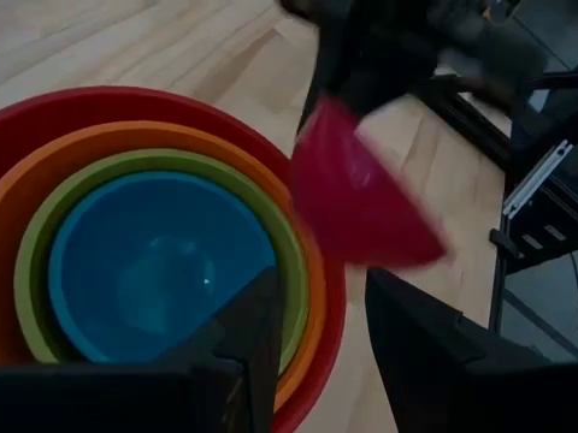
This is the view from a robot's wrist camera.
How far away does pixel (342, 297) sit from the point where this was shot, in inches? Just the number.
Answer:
11.0
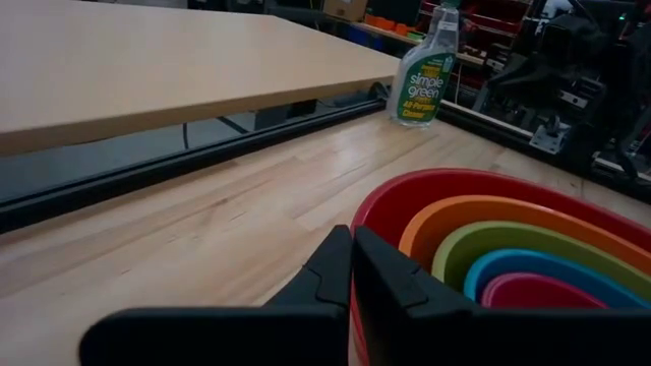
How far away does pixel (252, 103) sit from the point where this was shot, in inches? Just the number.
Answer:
20.9
